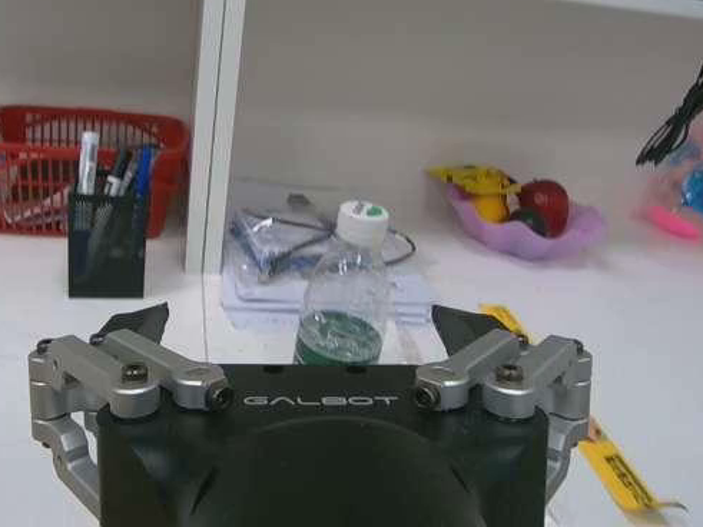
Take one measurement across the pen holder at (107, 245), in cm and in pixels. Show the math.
Physical size ≈ 7.1 cm
Edge pixels: (67, 244), (144, 246)
Size in pixels = √((144 - 67)² + (246 - 244)²) = 77 px
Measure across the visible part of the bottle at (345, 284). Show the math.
Physical size ≈ 5.0 cm
Edge pixels: (311, 279), (387, 291)
Size in pixels = √((387 - 311)² + (291 - 279)²) = 77 px
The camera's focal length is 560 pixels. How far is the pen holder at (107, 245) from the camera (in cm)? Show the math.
Depth = focal length × physical size / size in pixels = 560 × 7.1 / 77 = 51.6 cm
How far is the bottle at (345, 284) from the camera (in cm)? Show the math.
Depth = focal length × physical size / size in pixels = 560 × 5.0 / 77 = 36.4 cm
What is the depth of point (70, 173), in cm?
61.8
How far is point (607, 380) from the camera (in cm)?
52.2
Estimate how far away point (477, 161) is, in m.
0.890
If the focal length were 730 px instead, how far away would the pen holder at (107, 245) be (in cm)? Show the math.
Depth = focal length × physical size / size in pixels = 730 × 7.1 / 77 = 67.3 cm
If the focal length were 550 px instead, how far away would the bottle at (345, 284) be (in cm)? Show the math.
Depth = focal length × physical size / size in pixels = 550 × 5.0 / 77 = 35.7 cm
